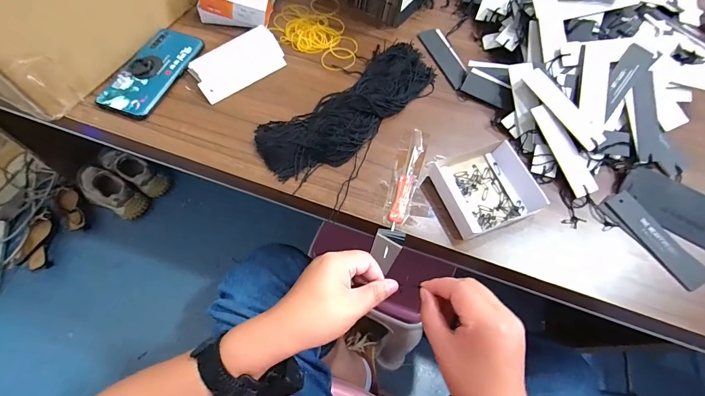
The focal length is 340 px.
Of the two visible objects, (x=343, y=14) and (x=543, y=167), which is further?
(x=343, y=14)

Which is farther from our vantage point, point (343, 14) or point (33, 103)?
point (343, 14)

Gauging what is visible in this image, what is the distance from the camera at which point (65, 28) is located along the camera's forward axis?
0.39 metres

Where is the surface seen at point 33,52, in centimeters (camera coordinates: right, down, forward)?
(-35.8, -16.3, 36.8)

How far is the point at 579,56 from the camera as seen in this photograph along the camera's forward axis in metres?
0.46

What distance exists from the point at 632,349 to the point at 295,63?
1.16m

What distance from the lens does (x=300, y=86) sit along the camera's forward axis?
48.0cm

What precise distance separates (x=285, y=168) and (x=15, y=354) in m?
1.19

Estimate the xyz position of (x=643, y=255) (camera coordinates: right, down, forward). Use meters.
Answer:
(0.350, 0.069, 0.410)

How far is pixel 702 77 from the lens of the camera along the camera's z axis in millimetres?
469

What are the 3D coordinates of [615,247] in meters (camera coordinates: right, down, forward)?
(0.330, 0.062, 0.428)

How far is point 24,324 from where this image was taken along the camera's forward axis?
39.61 inches

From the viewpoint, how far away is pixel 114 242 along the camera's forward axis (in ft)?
3.71

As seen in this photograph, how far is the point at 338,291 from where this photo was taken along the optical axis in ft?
0.97

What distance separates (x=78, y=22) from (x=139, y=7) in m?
0.09

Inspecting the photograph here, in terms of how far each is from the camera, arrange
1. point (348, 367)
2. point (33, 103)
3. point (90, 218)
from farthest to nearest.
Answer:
point (90, 218)
point (348, 367)
point (33, 103)

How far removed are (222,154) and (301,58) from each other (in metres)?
0.20

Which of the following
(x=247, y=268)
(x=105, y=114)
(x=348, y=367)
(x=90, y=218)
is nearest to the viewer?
(x=105, y=114)

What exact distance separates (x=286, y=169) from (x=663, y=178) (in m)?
0.48

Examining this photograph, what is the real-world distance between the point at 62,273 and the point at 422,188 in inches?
48.17

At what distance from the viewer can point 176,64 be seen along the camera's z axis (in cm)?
47.0

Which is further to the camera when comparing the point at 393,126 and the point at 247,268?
the point at 247,268

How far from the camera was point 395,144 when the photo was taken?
0.45 m
